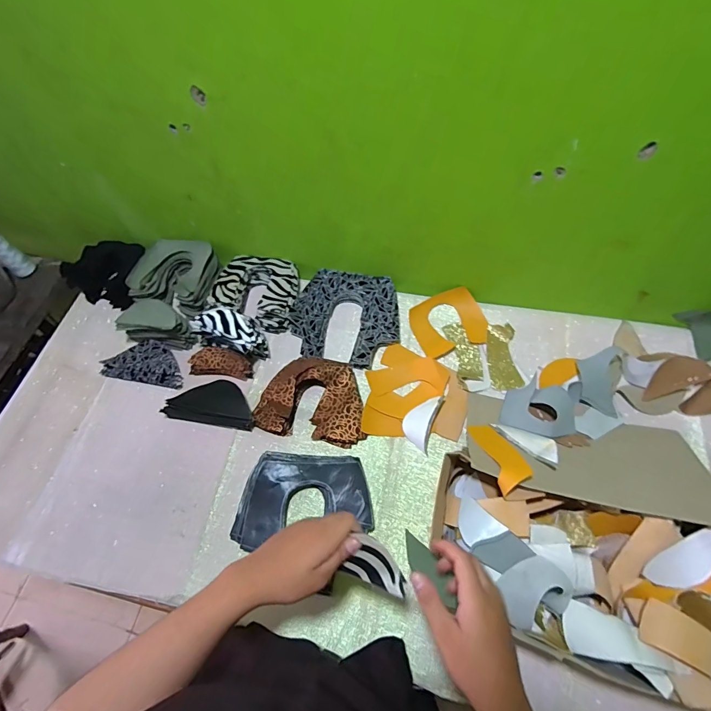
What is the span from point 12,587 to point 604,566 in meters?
1.690

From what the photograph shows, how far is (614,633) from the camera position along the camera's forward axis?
1.324 ft

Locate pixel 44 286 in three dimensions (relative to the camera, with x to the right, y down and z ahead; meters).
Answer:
(-0.675, -0.145, 0.839)

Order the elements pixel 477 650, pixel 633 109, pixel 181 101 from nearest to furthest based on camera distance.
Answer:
pixel 477 650 → pixel 633 109 → pixel 181 101

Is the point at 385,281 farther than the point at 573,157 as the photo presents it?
Yes

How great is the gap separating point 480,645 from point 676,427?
49.9 cm

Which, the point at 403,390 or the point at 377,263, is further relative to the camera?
the point at 377,263

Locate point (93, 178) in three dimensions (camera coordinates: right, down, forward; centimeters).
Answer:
(-47.6, -31.6, 71.3)

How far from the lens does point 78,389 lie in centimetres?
70.7

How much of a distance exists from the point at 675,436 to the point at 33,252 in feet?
4.208

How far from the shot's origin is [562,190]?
0.534 metres

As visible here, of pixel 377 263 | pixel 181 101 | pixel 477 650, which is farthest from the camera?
pixel 377 263

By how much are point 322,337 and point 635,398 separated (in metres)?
0.531

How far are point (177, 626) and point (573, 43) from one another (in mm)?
672

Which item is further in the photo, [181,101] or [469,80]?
[181,101]

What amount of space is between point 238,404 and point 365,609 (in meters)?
0.361

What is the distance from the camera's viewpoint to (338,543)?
0.378 m

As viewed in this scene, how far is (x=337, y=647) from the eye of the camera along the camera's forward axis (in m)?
0.490

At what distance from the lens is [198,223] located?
743mm

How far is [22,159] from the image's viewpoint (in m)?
0.730

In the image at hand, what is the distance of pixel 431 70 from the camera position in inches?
18.03

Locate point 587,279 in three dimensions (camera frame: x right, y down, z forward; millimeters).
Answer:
(379, -121, 652)

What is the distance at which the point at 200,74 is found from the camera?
51.7cm
